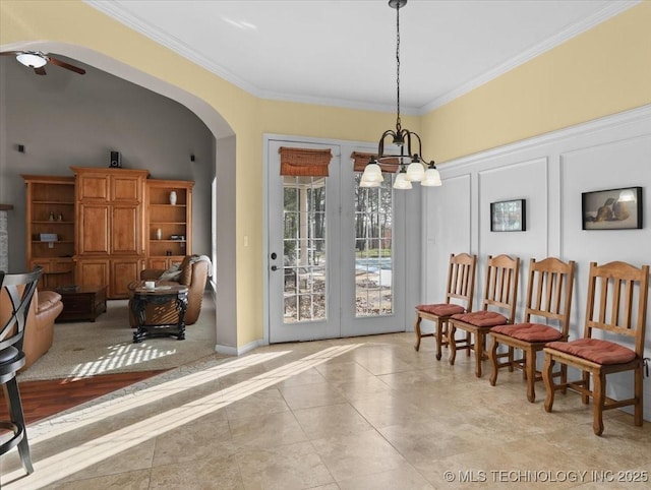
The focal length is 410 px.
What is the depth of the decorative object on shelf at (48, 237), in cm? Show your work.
Edge pixels: (39, 237), (58, 238)
Physical size ≈ 35.4 cm
Size in the image = sqrt((58 - 39)^2 + (238 - 237)^2) = 19 px
Depth = focal length * physical size / size in the image = 410 * 35.4 / 19 = 763.9 cm
